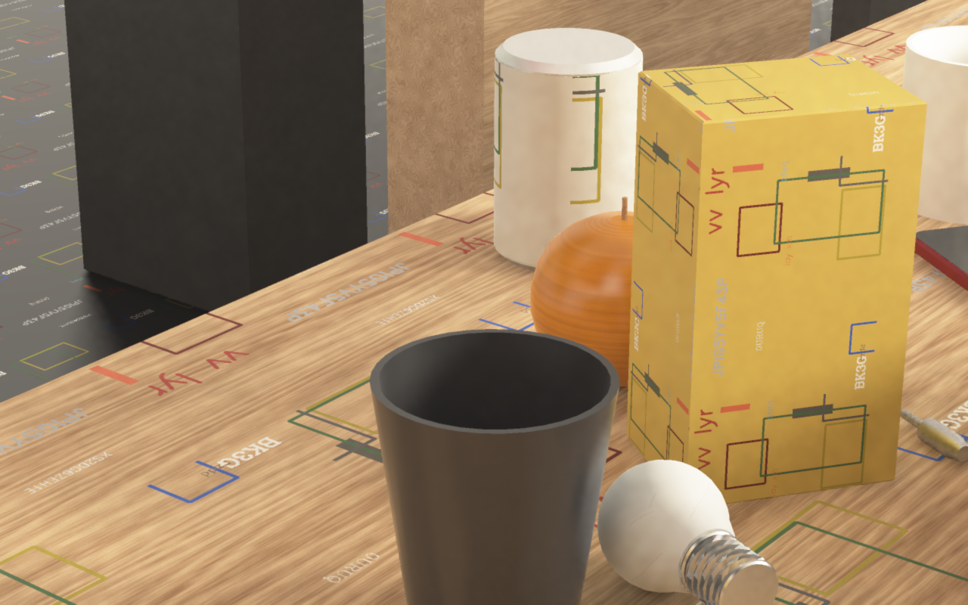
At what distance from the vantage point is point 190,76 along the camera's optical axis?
2.903 meters

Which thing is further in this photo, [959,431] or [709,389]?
[959,431]

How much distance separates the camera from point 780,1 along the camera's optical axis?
8.371ft

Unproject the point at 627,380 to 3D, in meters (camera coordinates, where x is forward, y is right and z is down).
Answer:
(0.946, 0.063, 0.034)

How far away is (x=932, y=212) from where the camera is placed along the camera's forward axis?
1.166m

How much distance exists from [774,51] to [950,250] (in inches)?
58.98

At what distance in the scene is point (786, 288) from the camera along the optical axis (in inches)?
32.86

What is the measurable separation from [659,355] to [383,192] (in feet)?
8.659

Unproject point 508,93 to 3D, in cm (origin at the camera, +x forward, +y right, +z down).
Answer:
(106.7, 1.2, -10.3)

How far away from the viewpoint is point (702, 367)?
2.747ft

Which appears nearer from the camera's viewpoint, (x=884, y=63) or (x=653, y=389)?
(x=653, y=389)

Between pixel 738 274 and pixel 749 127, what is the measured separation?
5.9 centimetres

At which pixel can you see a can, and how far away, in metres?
[561,134], 1.059 metres

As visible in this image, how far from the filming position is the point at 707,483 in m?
0.788

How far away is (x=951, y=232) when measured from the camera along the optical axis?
3.692 ft

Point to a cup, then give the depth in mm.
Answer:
[494, 482], 715 mm

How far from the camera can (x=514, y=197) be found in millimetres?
1084

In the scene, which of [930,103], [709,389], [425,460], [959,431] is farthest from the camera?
[930,103]

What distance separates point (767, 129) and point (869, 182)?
50mm
